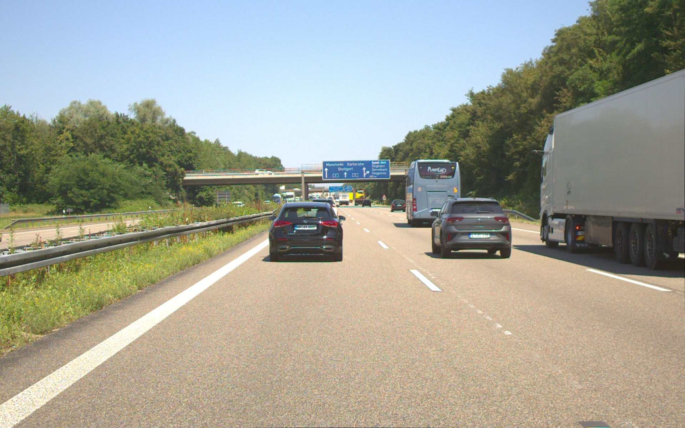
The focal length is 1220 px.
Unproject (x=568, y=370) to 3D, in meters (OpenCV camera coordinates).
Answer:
(2.05, 1.44, 10.99)

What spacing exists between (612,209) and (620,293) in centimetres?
1053

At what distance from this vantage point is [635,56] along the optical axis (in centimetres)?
6743

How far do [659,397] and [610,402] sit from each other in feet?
1.46

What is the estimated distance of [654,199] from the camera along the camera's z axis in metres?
26.2

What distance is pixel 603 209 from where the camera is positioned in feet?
102

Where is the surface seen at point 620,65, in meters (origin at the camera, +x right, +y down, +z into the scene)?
(17.53, -8.98, 76.54)

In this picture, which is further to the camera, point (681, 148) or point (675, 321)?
point (681, 148)

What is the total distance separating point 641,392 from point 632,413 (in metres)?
0.96

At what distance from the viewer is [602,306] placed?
1746cm

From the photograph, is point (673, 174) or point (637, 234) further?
point (637, 234)

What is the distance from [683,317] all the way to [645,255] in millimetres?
11822

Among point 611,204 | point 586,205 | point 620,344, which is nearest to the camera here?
point 620,344

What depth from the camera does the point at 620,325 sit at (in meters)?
14.8

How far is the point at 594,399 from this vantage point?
370 inches

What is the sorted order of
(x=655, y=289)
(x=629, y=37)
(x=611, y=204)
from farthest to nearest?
(x=629, y=37), (x=611, y=204), (x=655, y=289)

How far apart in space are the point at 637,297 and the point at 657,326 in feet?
14.2

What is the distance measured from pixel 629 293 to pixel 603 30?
62.6m

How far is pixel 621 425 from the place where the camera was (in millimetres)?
8262

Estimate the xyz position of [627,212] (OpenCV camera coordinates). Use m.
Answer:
(6.70, 0.07, 28.47)

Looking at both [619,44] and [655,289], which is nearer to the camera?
[655,289]

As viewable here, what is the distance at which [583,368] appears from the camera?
36.6ft

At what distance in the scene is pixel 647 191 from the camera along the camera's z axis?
2684 cm
